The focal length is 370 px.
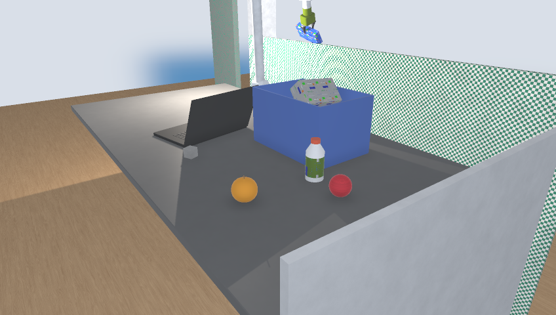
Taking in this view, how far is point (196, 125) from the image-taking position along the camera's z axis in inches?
55.97

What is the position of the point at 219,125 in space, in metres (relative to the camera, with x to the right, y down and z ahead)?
(-0.239, -0.132, 1.526)

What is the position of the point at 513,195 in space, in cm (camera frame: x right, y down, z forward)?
(59.7, 9.7, 94.9)

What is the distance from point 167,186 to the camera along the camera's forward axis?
1160 mm

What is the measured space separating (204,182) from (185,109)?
0.887m

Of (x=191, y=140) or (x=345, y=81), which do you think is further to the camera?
(x=345, y=81)

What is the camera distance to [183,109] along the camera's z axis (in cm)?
195.8

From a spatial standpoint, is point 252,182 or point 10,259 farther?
point 10,259

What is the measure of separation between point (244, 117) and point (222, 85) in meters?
0.950

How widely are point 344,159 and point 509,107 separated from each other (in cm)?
61.7

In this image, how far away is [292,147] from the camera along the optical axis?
4.395 feet

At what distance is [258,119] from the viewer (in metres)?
1.474

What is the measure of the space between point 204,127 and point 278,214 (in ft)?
1.996

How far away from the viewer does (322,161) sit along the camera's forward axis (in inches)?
45.85

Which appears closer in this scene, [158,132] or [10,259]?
[158,132]

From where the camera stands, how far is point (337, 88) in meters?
1.438

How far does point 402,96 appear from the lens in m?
1.686
